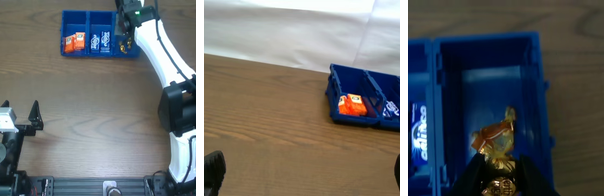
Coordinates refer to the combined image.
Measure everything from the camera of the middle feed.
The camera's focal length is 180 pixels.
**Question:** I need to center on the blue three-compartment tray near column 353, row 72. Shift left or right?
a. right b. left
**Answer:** a

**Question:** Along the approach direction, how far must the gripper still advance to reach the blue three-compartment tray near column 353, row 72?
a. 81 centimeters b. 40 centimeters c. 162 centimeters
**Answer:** b

